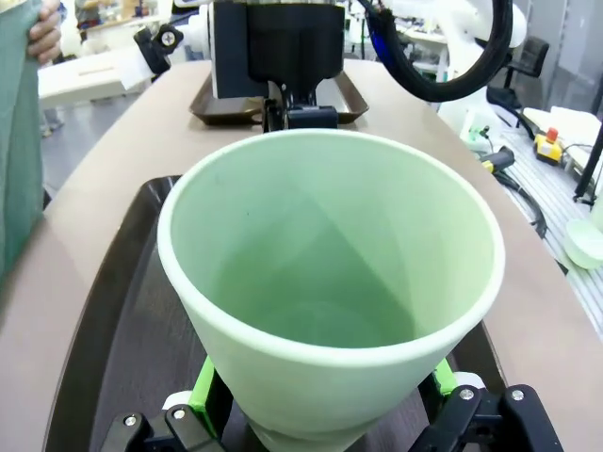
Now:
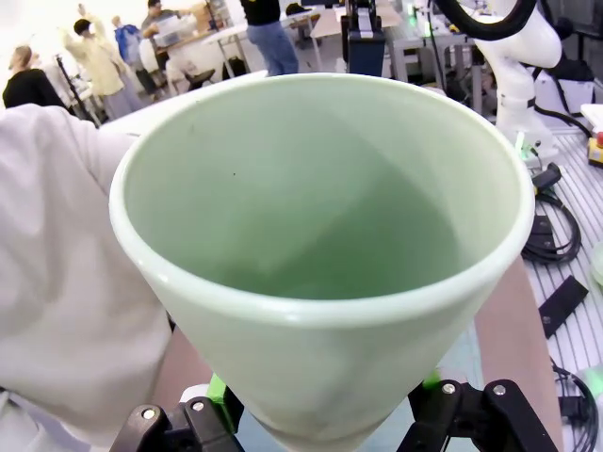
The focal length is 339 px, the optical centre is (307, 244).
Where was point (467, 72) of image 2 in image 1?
hidden
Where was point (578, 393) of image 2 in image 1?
hidden
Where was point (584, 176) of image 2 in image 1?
[534, 168]
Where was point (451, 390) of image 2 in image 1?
on the gripper
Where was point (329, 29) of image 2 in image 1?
hidden
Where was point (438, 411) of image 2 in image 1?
on the gripper
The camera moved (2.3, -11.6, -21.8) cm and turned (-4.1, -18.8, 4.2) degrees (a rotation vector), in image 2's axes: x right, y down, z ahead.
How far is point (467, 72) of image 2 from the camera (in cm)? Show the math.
In image 1: hidden, so can't triangulate
Depth: about 236.1 cm
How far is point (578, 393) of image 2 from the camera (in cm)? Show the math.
In image 1: hidden, so can't triangulate
Depth: about 42.1 cm
